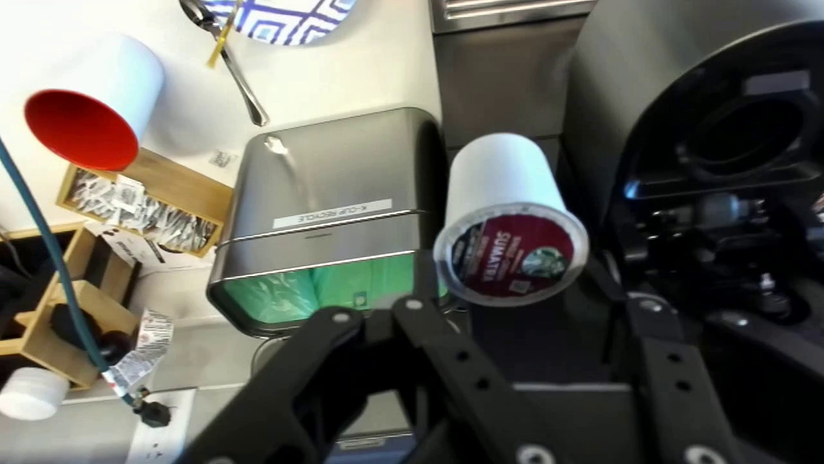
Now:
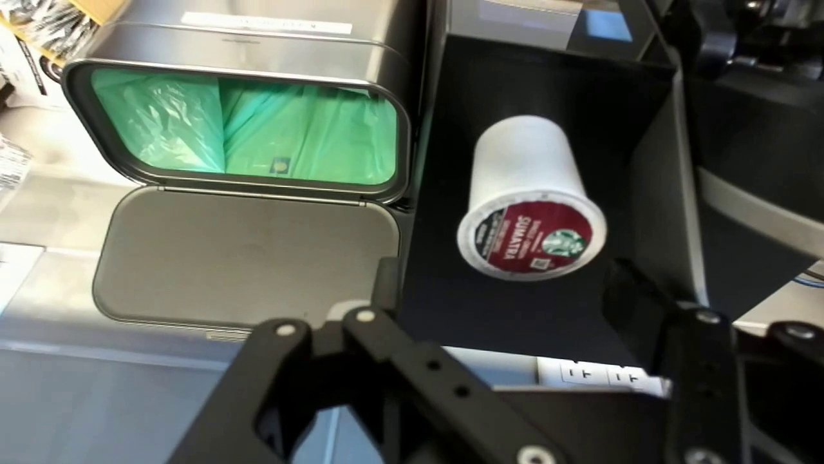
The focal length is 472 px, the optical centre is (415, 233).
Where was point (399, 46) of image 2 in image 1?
[428, 205]
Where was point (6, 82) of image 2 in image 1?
[136, 261]
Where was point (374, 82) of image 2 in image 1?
[418, 248]
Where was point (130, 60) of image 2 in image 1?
[249, 273]
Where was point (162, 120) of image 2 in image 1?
[269, 289]
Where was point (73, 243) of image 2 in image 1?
[215, 380]
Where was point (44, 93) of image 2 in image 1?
[162, 261]
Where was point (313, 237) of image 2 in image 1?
hidden
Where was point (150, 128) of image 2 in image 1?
[263, 298]
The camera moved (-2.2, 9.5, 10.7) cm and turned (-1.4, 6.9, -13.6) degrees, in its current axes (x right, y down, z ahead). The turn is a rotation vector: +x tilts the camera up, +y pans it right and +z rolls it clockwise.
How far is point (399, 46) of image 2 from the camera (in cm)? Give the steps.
In image 1: (428, 205)
Lens distortion: small
With the camera's turn undone = (428, 205) rotated by (1.4, -6.9, 13.6) degrees = (379, 191)
Parallax in y = 191 - 46 = 145 px
Pixels from centre = 191 - 233 = -42 px
Depth = (focal length × move down - pixels from centre × move ahead) / parallax = (472 × 9.5 - (-42) × 10.7) / 145 = (4484 - (-449.4)) / 145 = 4933.4 / 145 = 34.0 cm
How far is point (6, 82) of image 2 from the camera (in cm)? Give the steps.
In image 1: (136, 261)
Lens distortion: small
With the camera's turn undone = (136, 261) rotated by (1.4, -6.9, 13.6) degrees = (56, 172)
Parallax in y = 172 - 82 = 90 px
Pixels from centre = 172 - 233 = -61 px
Depth = (focal length × move down - pixels from centre × move ahead) / parallax = (472 × 9.5 - (-61) × 10.7) / 90 = (4484 - (-652.7)) / 90 = 5136.7 / 90 = 57.1 cm
